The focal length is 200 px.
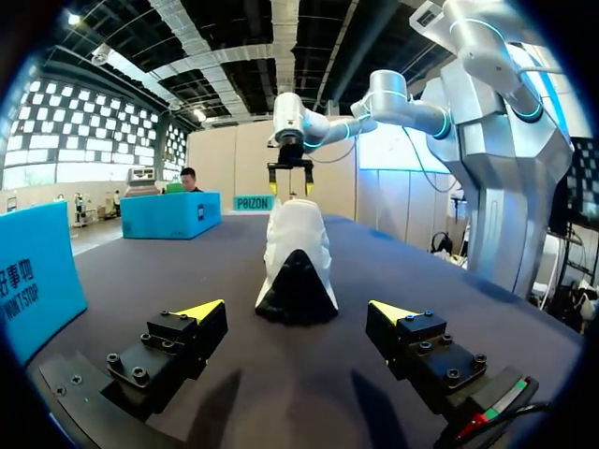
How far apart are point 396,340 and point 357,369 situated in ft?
0.277

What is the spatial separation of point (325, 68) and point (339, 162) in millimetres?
4026

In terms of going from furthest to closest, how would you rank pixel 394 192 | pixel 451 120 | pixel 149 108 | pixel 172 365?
1. pixel 149 108
2. pixel 394 192
3. pixel 451 120
4. pixel 172 365

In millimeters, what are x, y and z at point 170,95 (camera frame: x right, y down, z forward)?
(-3874, -4058, 4054)

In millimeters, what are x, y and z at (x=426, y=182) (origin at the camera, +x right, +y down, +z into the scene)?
(1786, -643, 2288)

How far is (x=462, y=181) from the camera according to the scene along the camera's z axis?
1.730 feet

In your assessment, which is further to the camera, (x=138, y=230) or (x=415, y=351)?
(x=138, y=230)

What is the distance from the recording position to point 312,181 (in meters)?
0.570

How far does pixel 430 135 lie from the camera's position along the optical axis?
547mm

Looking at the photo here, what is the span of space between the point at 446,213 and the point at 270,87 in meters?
5.696

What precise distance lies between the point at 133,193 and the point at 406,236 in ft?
14.871

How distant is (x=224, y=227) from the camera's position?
2.412 ft

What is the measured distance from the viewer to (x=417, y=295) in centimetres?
23.4

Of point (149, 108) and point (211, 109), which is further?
point (211, 109)

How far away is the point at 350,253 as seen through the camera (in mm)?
436

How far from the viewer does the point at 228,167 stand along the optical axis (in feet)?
7.974

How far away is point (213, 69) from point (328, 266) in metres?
5.522

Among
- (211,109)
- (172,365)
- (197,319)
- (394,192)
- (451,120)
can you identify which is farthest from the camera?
(211,109)

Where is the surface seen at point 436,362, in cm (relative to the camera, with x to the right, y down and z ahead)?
(4.5, 4.3, 4.1)

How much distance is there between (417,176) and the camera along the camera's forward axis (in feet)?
7.485

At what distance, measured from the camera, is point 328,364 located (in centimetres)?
13.3

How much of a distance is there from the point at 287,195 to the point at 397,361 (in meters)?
2.318
